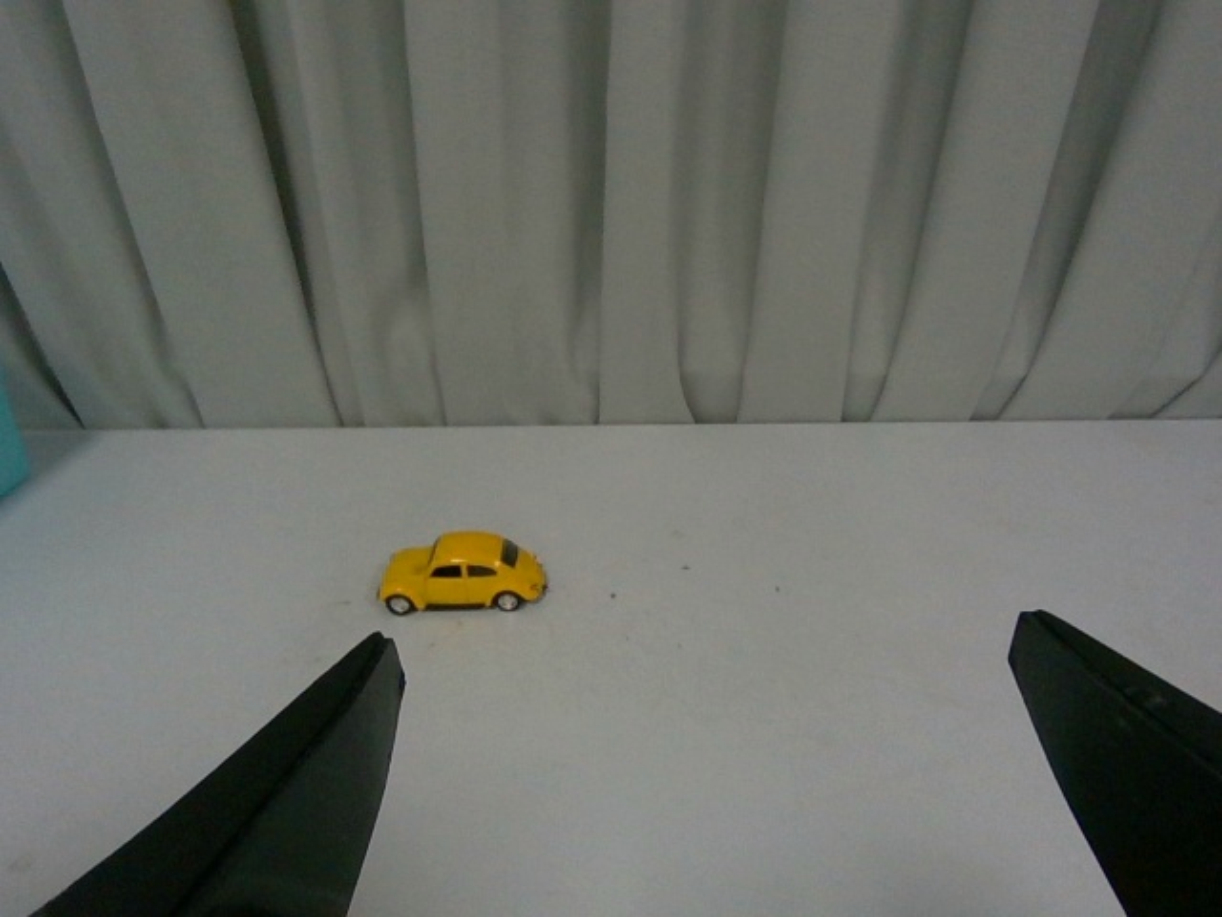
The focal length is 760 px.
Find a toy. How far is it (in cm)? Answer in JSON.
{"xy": [468, 568], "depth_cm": 46.0}
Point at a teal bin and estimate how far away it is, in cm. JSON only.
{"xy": [14, 467], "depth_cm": 61.6}
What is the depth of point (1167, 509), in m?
0.585
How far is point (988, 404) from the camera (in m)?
0.682
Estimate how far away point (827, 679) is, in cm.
44.3
